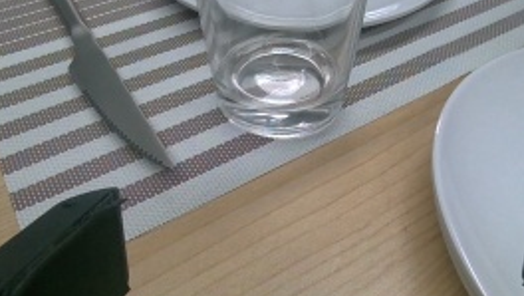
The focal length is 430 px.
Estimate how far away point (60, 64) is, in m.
0.23
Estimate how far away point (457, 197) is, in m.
0.16
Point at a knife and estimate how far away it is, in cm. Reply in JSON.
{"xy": [94, 74], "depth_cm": 22.0}
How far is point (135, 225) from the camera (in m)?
0.17
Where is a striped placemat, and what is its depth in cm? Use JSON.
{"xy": [505, 4], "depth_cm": 27.8}
